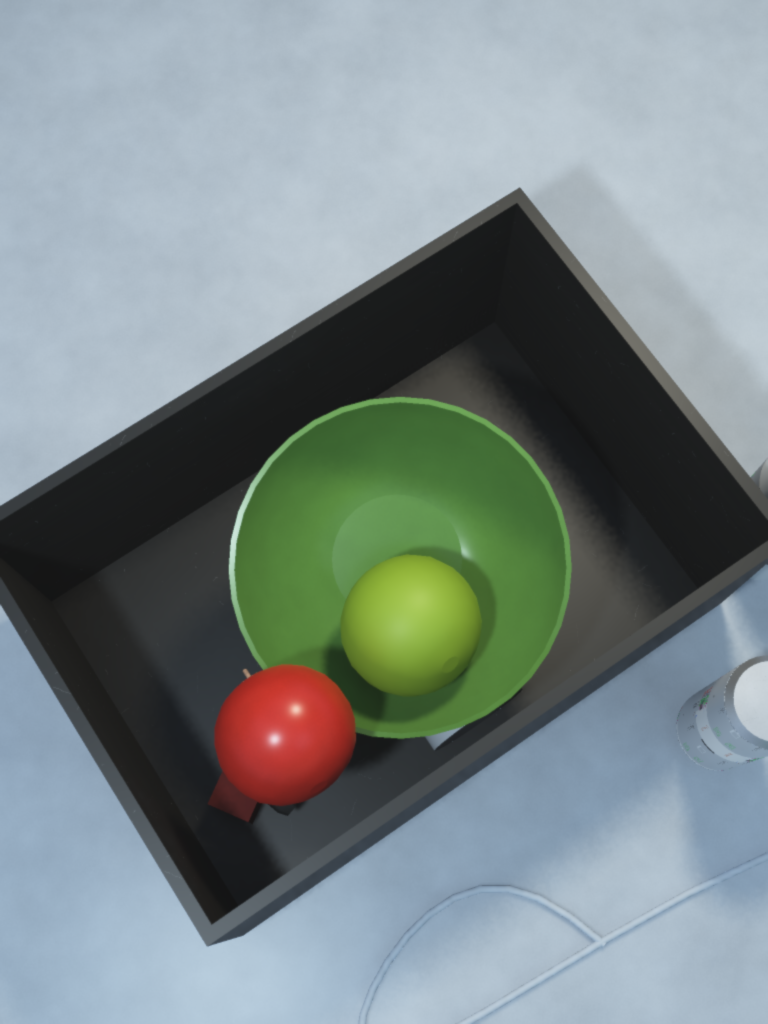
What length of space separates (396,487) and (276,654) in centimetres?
12.5

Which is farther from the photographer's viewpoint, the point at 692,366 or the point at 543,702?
the point at 692,366

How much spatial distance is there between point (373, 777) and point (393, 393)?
266 mm

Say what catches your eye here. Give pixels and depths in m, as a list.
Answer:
- can [728,718]: 0.721 m

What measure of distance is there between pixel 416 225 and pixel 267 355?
0.856 feet

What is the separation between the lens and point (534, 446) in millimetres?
899

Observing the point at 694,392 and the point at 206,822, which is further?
the point at 694,392

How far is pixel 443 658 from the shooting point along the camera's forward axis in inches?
28.36

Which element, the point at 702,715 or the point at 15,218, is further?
the point at 15,218

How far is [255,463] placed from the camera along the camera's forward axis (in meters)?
0.878

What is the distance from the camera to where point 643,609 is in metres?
0.867

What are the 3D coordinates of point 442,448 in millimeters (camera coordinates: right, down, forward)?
(35, -38, 768)

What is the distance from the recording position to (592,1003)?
800 mm

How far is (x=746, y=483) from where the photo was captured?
716 mm

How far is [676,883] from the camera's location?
82.0 cm

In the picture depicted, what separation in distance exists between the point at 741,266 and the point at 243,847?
0.538m

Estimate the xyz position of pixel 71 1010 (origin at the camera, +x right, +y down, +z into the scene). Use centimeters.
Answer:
(-19.3, 30.8, 80.0)

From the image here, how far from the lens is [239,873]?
81.9cm
